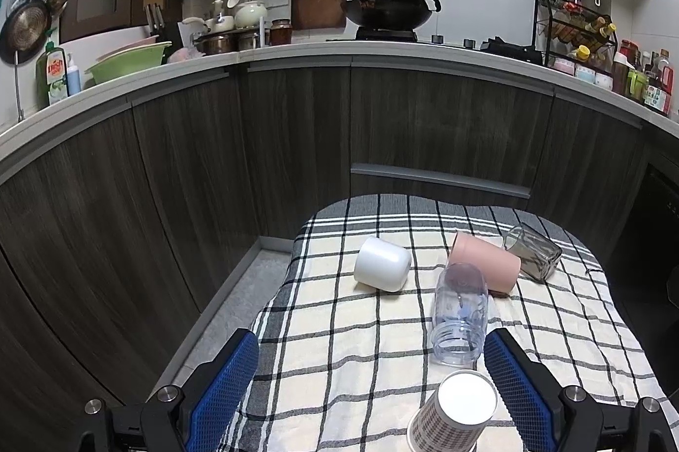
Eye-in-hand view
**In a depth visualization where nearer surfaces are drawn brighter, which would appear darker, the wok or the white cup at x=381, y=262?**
The wok.

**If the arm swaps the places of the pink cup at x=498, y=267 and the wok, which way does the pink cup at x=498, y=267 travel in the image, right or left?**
Left.

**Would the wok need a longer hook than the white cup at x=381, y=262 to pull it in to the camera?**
Yes.

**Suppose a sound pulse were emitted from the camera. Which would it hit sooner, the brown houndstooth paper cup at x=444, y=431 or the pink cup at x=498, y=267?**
The brown houndstooth paper cup.

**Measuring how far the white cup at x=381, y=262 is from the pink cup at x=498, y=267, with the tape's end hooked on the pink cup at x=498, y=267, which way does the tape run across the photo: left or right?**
Left.

